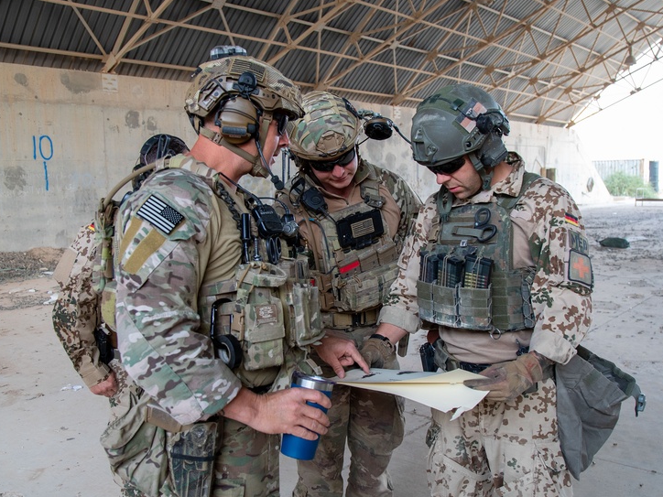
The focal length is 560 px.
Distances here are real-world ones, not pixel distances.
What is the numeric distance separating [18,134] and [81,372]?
9.45 meters

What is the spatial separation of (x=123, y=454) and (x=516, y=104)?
22956 mm

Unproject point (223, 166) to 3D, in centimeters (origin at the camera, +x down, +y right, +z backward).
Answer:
(-25, -32, -170)

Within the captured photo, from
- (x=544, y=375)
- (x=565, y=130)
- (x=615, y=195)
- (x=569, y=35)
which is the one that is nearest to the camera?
(x=544, y=375)

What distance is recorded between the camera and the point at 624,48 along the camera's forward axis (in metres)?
20.1

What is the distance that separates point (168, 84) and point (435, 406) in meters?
12.2

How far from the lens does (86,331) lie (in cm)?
243

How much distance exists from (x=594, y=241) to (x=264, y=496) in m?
12.7

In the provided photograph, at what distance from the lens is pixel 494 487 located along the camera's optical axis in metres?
2.12

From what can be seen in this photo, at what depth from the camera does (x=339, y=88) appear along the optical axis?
52.5ft

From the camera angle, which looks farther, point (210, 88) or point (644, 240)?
point (644, 240)

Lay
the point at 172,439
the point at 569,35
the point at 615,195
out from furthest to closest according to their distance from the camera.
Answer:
the point at 615,195, the point at 569,35, the point at 172,439

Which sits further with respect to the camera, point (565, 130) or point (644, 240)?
point (565, 130)

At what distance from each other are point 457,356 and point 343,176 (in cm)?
99

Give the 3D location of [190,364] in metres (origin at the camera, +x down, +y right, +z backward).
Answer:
(0.30, -0.36, -1.44)

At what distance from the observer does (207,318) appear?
62.6 inches

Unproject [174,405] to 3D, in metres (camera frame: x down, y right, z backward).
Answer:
(0.40, -0.40, -1.44)

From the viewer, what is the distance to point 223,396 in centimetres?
146

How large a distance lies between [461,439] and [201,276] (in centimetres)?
120

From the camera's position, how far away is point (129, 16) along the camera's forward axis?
1015cm

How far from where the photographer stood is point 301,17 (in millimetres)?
12955

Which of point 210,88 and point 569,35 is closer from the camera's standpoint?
point 210,88

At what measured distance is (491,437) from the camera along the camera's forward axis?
2.03 meters
